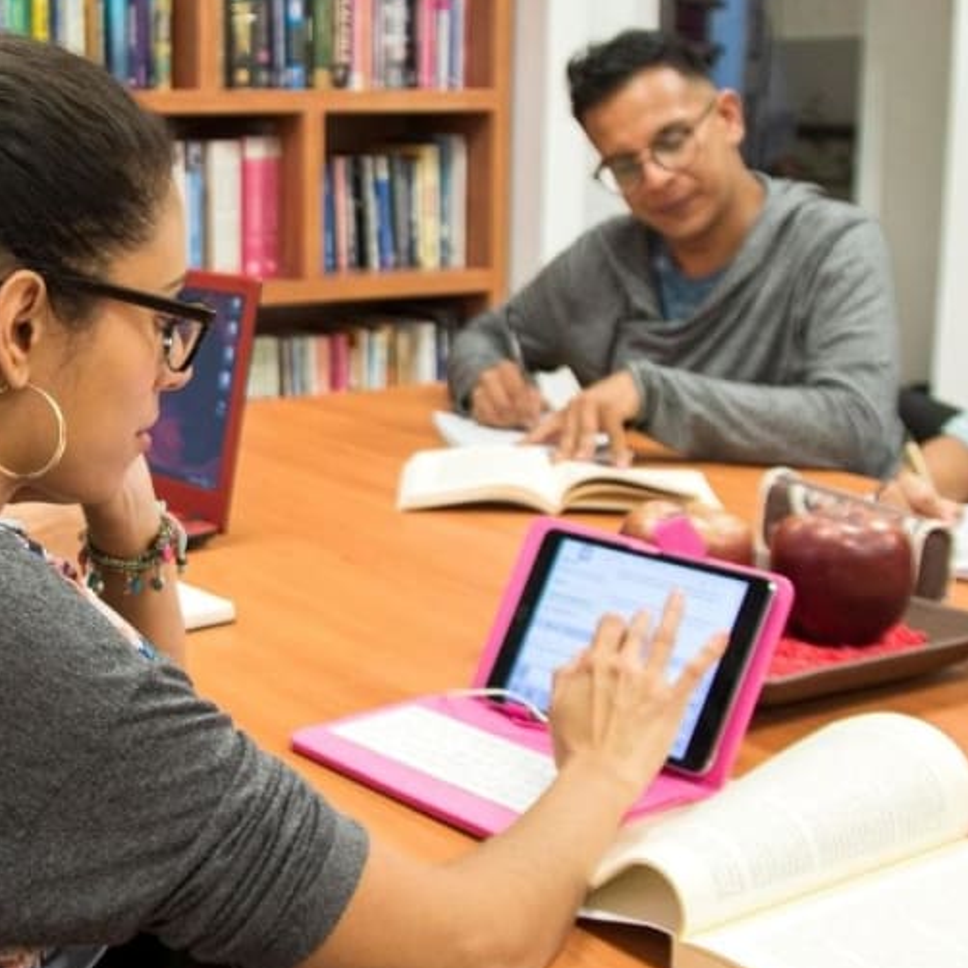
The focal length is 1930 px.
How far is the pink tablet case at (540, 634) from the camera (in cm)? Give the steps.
Opposite edges: (290, 737), (743, 737)
True size ≈ 32.9 cm
Size in pixels = 743 - 290 = 453 px
Depth = focal length * true size / size in pixels = 1930 * 32.9 / 453 = 140.2 cm
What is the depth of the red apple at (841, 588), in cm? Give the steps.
Opposite edges: (768, 565), (915, 565)
True size ≈ 12.5 cm
Size in pixels = 915 - 768 = 147 px
Depth = focal length * true size / size in pixels = 1930 * 12.5 / 147 = 164.1 cm
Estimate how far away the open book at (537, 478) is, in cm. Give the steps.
Opposite edges: (398, 476), (708, 482)
True size ≈ 37.3 cm
Size in pixels = sqrt((708 - 398)^2 + (482 - 476)^2) = 310 px
Depth = focal length * true size / size in pixels = 1930 * 37.3 / 310 = 232.2 cm
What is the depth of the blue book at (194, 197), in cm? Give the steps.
Opposite edges: (189, 140), (200, 268)
True size ≈ 26.8 cm
Size in pixels = sqrt((200 - 189)^2 + (268 - 140)^2) = 128 px
Depth = focal length * true size / size in pixels = 1930 * 26.8 / 128 = 404.1 cm
